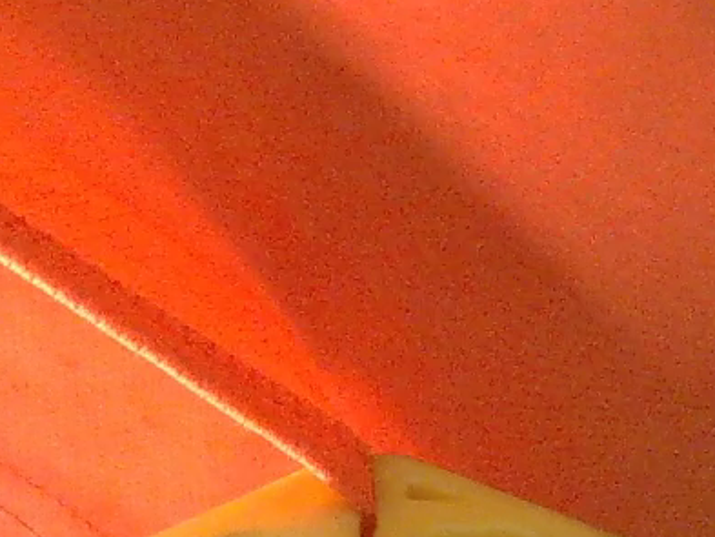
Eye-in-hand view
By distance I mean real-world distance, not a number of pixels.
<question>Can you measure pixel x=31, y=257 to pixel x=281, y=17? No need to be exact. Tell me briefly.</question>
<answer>Straight line: 3 inches.</answer>
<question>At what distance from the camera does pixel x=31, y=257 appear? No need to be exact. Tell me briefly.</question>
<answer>Pixel x=31, y=257 sits about 3 inches away.</answer>
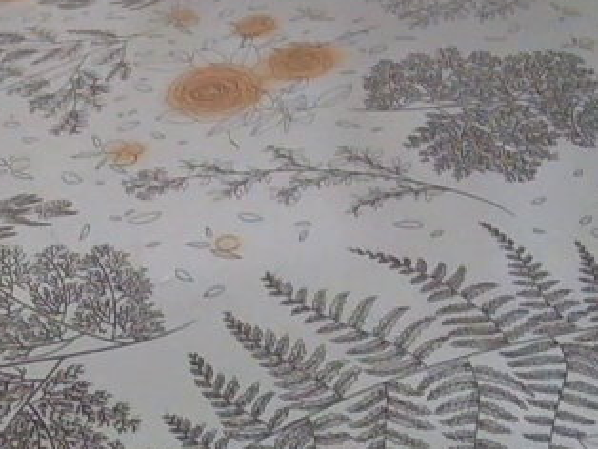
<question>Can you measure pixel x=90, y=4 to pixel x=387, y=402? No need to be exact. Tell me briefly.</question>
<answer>Straight line: 11 inches.</answer>
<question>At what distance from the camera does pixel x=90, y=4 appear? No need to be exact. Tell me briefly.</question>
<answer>Pixel x=90, y=4 sits about 15 inches away.</answer>
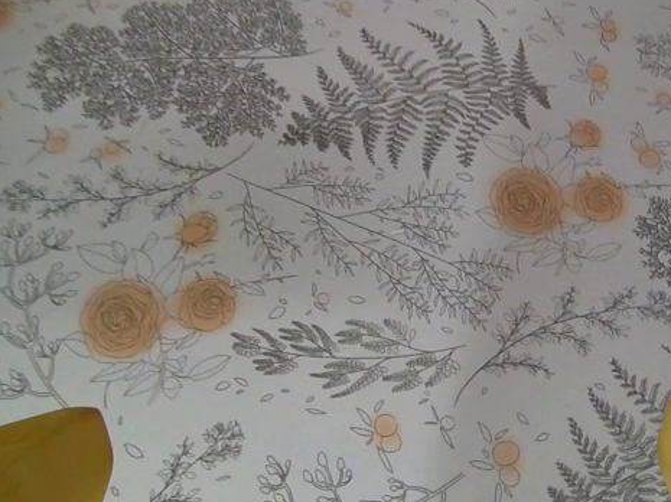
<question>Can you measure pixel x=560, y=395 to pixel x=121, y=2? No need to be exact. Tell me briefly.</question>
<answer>Straight line: 13 inches.</answer>
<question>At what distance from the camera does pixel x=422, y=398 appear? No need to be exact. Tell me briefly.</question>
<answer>Pixel x=422, y=398 sits about 11 inches away.</answer>
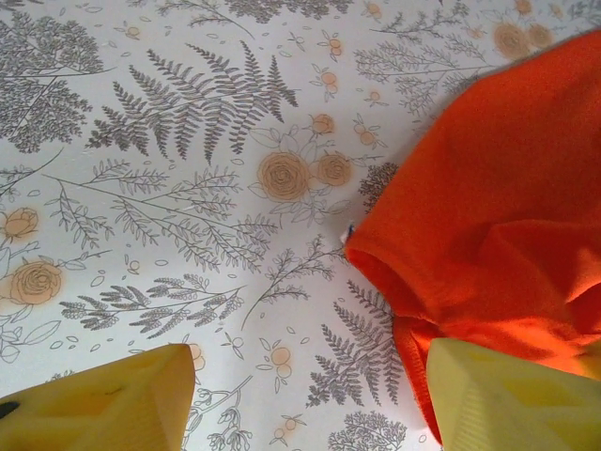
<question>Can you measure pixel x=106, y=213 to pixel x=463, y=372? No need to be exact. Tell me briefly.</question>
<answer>Straight line: 9 inches.</answer>
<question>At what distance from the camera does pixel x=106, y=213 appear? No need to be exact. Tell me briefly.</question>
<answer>Pixel x=106, y=213 sits about 9 inches away.</answer>
